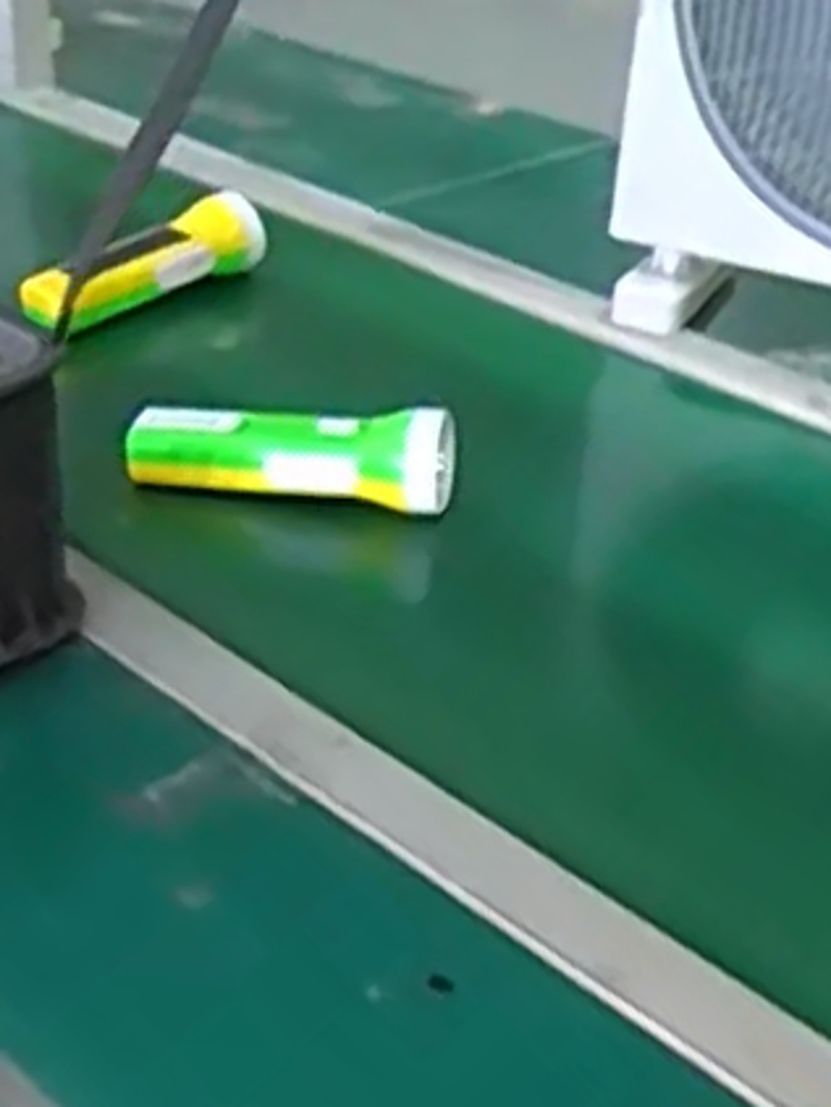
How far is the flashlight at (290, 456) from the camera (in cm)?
89.5
